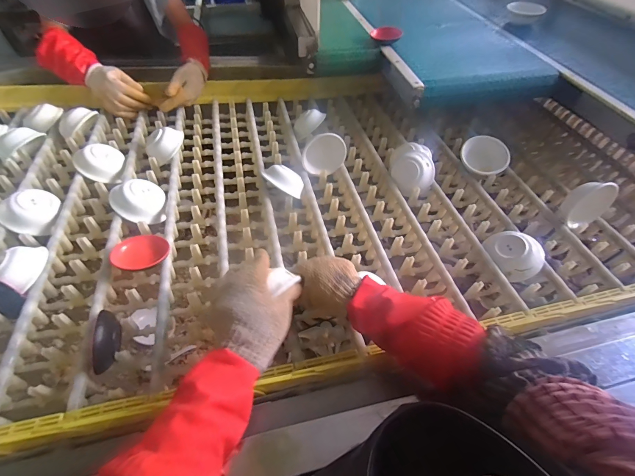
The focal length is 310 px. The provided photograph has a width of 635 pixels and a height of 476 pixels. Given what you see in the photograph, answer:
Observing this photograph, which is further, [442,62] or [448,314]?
[442,62]

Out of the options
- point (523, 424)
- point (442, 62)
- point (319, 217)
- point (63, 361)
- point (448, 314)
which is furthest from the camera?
point (442, 62)

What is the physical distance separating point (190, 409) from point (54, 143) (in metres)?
0.84

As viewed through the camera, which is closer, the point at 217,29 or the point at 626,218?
the point at 626,218

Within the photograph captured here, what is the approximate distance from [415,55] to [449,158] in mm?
318

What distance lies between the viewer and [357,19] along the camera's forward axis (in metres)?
1.07

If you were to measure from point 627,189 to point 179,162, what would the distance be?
1.11 meters

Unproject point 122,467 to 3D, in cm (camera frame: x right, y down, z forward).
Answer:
(-16.6, 19.6, 26.6)

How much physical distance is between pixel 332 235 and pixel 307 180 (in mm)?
153

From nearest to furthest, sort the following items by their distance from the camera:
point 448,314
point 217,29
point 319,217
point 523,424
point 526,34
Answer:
point 523,424 → point 448,314 → point 319,217 → point 526,34 → point 217,29

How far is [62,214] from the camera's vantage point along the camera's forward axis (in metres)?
0.64

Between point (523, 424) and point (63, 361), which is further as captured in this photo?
point (63, 361)

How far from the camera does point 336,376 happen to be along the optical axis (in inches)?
18.71

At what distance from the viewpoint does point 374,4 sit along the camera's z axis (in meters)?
1.14

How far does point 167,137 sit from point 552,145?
3.660 ft

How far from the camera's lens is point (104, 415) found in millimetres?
396

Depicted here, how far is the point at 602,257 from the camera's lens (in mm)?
681

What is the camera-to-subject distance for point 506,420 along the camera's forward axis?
11.53 inches

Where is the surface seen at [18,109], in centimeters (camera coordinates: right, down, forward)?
(-84.3, -36.2, 88.1)

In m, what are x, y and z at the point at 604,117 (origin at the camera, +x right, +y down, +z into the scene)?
(0.685, -0.287, 0.743)

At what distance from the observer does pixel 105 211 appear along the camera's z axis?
0.71 metres

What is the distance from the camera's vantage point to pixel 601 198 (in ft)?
2.14

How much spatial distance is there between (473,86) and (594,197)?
386 millimetres
